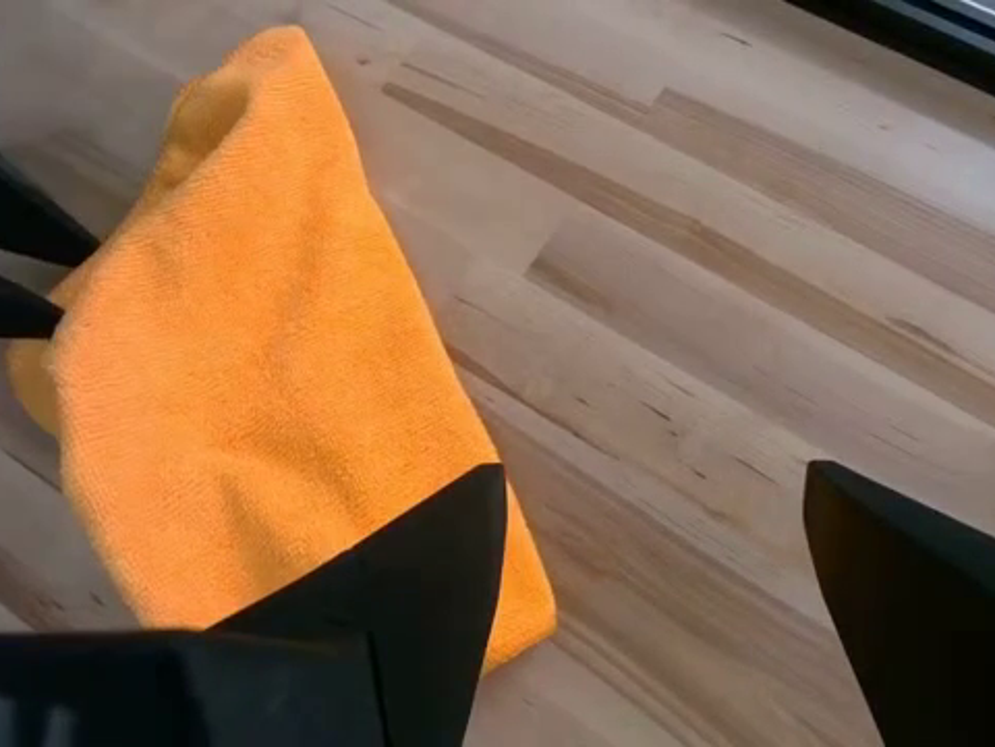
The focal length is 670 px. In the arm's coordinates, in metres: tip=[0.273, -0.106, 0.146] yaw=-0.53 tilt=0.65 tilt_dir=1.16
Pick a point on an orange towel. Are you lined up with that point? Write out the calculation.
Orange towel: pixel (243, 391)
Going straight down, the gripper lands at: (661, 538)
Offset right in the picture ≈ -0.165 m
Offset up in the picture ≈ 0.054 m
Picture right, in the arm's axes = (cos(yaw), sin(yaw)) = (cos(-0.53), sin(-0.53)) = (0.863, -0.506)
Picture up, in the arm's axes = (-sin(yaw), cos(yaw)) = (0.506, 0.863)
Move = offset right × picture right + offset up × picture up = -0.165 × (0.863, -0.506) + 0.054 × (0.506, 0.863) = (-0.115, 0.130) m
Target = tip + move = (0.273, -0.106) + (-0.115, 0.130) = (0.158, 0.024) m
Distance to move = √((-0.115)² + 0.130²) = 0.174 m
Lined up (within 0.02 m)? 0.174 ≥ 0.02, so no
